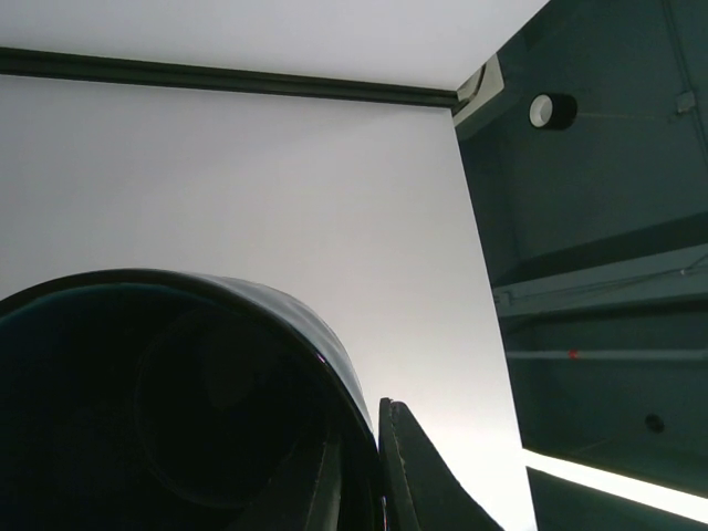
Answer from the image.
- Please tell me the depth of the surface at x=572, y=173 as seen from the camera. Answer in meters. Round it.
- About 2.7 meters.
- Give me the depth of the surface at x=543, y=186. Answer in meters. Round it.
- About 2.9 meters.
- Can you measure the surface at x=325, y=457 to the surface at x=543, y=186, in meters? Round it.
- About 3.1 meters.
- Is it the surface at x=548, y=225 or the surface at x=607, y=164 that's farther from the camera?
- The surface at x=548, y=225.
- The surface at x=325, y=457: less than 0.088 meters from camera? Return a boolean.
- True
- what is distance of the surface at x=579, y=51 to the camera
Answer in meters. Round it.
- About 2.5 meters.
